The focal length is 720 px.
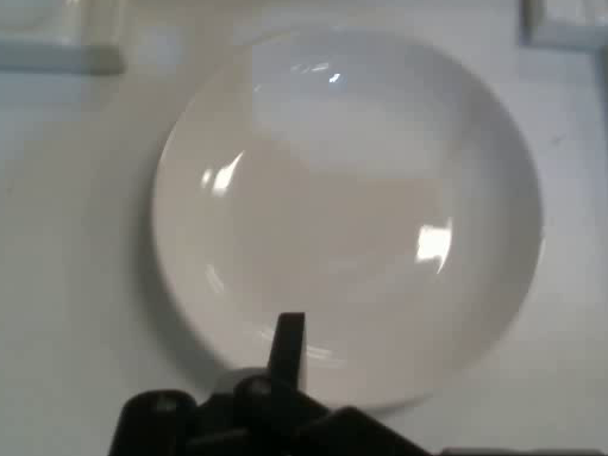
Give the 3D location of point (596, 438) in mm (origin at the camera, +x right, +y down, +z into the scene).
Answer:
(134, 96, 329)

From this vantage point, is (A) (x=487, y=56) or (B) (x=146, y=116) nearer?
(B) (x=146, y=116)

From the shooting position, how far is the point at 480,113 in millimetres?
355

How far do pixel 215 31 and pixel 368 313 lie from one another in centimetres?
17.0

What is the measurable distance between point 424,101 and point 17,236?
20.6cm

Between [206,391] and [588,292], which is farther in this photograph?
[588,292]

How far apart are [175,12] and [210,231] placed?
0.419ft

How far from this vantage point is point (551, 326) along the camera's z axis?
343mm

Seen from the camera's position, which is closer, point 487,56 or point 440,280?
point 440,280

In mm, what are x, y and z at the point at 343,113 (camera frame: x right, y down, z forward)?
(20, -58, 365)

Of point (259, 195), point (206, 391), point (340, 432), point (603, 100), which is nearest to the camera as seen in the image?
point (340, 432)

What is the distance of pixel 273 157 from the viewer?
0.355 metres

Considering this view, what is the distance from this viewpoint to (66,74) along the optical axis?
366 mm

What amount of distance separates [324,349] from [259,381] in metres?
0.197

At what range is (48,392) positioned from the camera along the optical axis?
0.319 m

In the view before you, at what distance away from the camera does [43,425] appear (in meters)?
0.315

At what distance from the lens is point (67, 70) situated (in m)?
0.363

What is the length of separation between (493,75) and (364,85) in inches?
2.94

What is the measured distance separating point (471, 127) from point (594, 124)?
0.244 feet

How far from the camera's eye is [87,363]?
1.062 feet

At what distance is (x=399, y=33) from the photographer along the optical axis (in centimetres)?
36.0

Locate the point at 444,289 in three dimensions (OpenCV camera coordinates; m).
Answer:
(0.066, 0.029, 0.338)

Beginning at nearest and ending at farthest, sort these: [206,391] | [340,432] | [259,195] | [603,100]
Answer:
1. [340,432]
2. [206,391]
3. [259,195]
4. [603,100]
